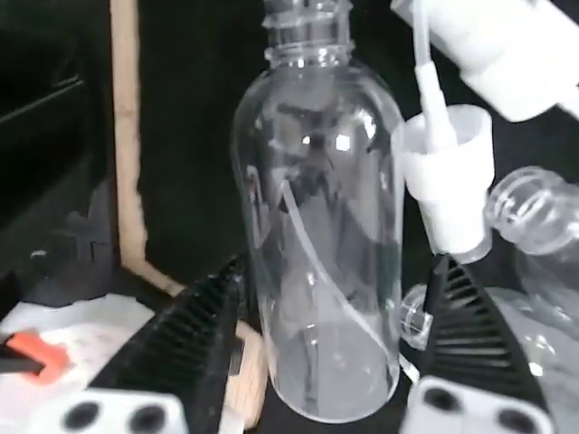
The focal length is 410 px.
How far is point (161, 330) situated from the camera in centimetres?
10.1

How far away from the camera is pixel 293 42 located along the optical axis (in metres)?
0.09

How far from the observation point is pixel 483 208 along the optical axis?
0.369ft

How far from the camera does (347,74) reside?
88 millimetres

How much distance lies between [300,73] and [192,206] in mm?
64

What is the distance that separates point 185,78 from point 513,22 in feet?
0.27

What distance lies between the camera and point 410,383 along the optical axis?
171 mm

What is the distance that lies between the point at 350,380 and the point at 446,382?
48mm

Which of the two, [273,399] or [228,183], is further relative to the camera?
[273,399]

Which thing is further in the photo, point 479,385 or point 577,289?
point 577,289

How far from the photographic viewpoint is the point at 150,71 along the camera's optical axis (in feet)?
0.38

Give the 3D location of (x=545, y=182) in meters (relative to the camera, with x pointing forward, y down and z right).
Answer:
(0.105, -0.008, 0.066)

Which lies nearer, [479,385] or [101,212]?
[479,385]

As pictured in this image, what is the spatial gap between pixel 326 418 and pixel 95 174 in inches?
3.98

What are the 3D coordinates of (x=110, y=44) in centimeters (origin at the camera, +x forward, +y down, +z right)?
(11.2, -4.5, -4.7)

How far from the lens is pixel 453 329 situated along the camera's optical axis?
0.09 metres

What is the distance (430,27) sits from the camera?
0.318 ft
